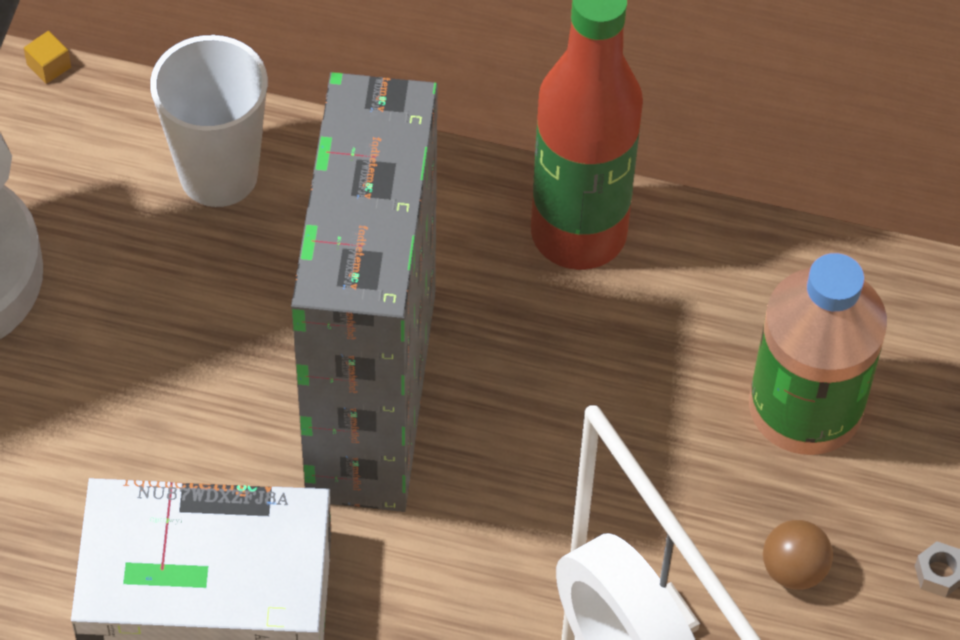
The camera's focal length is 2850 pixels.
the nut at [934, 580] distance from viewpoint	163 cm
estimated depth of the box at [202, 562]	158 cm
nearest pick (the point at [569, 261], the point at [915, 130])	the point at [569, 261]
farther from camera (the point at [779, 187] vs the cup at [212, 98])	the point at [779, 187]
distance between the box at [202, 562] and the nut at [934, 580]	42 cm
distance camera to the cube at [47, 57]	180 cm
